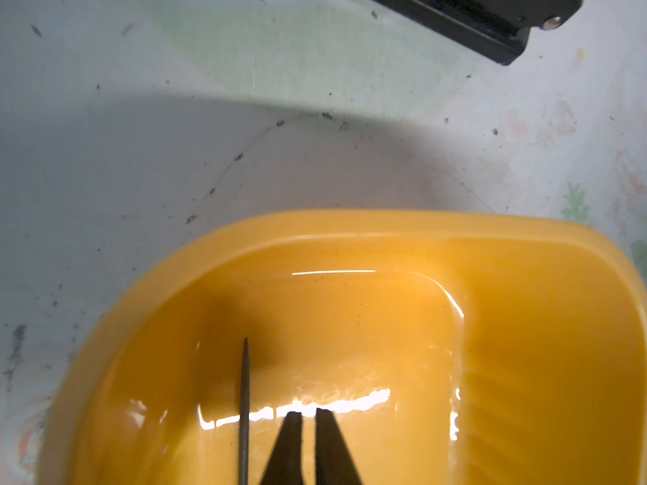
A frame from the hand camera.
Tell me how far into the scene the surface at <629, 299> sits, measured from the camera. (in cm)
Approx. 8.4 centimetres
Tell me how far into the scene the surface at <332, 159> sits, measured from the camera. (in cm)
Approx. 12.5 centimetres
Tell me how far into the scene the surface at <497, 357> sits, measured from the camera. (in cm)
Approx. 13.3 centimetres
